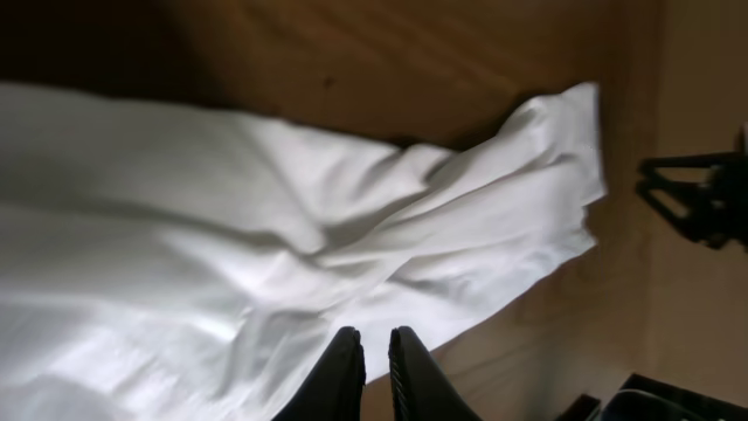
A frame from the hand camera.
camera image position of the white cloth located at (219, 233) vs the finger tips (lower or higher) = higher
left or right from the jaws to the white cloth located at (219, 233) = left
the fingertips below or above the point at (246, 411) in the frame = above
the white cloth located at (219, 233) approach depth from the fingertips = 8.3 centimeters
